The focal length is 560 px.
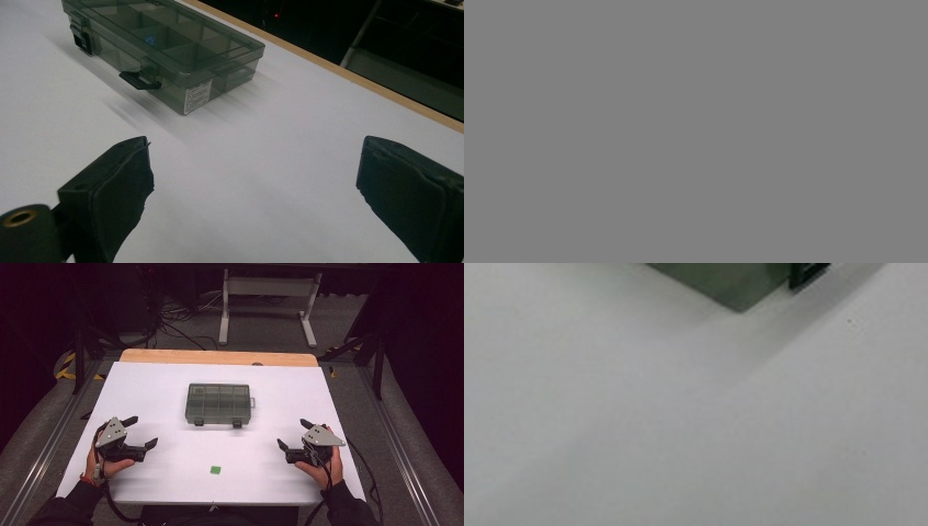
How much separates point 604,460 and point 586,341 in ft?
0.199

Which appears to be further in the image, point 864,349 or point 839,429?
point 864,349

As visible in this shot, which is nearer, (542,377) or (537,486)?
(537,486)

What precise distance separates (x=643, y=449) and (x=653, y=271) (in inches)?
4.00

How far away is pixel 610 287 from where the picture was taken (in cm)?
24.3

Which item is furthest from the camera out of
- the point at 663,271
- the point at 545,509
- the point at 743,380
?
the point at 663,271

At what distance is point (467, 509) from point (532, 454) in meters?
0.026

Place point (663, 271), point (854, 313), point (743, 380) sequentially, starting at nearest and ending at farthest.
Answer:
point (743, 380), point (854, 313), point (663, 271)

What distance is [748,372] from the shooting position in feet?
0.667

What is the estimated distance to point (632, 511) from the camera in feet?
0.537

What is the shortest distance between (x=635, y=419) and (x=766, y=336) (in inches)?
2.47

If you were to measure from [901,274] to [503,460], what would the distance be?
0.581ft

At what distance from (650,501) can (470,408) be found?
78 mm

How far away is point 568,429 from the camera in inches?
7.35

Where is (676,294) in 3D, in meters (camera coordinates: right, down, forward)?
(-0.009, -0.042, 0.237)

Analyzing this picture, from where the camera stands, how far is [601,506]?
0.542ft

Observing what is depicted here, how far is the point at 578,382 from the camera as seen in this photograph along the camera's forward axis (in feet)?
0.664

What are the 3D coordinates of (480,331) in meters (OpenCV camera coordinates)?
(-0.090, -0.026, 0.225)

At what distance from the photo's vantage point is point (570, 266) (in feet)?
0.843

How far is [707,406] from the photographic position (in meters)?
0.192

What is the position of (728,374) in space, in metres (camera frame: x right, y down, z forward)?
(0.011, -0.007, 0.203)

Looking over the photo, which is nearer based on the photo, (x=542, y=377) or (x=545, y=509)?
(x=545, y=509)

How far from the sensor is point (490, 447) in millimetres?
182
